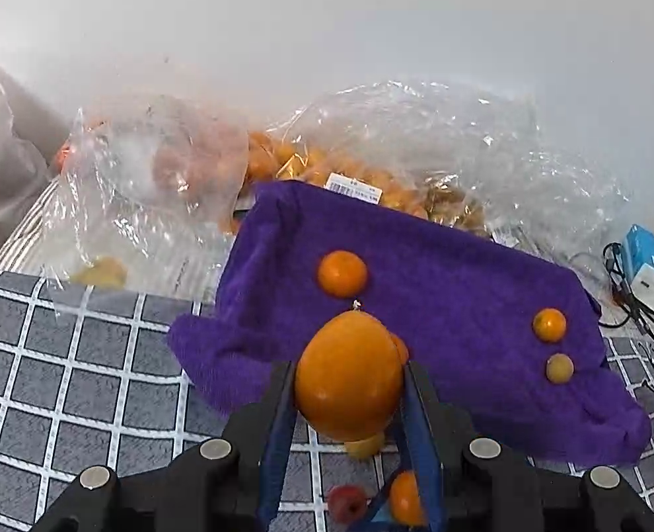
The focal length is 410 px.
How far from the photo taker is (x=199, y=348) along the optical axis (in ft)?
0.732

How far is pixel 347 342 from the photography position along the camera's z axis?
0.362 feet

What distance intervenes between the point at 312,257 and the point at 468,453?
293 millimetres

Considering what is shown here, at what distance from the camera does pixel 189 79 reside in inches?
16.95

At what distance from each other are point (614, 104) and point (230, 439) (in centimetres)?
60.5

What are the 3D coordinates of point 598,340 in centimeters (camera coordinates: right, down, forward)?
(26.3, 7.3, 32.7)

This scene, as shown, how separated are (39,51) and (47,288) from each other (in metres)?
0.369

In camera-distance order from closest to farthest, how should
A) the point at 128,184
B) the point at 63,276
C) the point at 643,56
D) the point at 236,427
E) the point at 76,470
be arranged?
the point at 236,427
the point at 76,470
the point at 63,276
the point at 128,184
the point at 643,56

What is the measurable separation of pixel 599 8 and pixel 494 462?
546 mm

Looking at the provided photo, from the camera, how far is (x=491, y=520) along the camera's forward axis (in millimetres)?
54

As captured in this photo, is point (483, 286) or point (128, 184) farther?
point (483, 286)

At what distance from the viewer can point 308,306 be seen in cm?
31.8

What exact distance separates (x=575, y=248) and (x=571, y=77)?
23.0 centimetres

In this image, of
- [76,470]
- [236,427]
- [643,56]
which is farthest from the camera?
[643,56]

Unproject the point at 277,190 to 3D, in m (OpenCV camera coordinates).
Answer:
(-0.045, -0.069, 0.365)

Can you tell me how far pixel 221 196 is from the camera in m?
0.339

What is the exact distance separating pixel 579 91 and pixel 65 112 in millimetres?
693

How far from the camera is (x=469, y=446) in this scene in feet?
0.241

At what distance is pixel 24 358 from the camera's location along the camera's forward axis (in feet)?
0.716

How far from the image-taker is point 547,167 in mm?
427

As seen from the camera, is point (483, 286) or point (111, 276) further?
point (483, 286)

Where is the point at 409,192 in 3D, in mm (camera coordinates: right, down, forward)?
(89, -80, 430)

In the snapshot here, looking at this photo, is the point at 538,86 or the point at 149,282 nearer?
the point at 149,282
